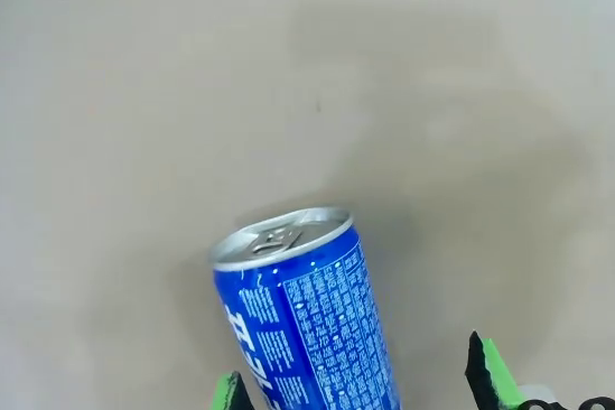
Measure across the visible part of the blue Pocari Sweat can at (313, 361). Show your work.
Real span ≈ 4.6 cm
Edge pixels: (255, 376), (384, 343)
Apparent span = √((384 − 255)² + (376 − 343)²) = 133 px
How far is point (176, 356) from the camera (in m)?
0.179
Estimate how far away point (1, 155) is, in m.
0.144
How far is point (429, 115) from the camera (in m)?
0.145
